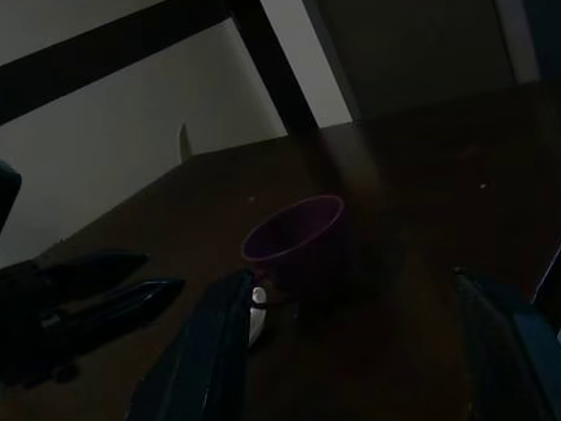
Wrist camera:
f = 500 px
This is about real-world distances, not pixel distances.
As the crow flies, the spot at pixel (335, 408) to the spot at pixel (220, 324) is 236 mm.
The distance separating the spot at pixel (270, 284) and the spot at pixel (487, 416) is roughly 318 mm.
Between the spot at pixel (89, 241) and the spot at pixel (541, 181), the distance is 810 mm.
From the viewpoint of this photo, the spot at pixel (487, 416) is 84 mm away.
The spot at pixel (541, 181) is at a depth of 408 mm.
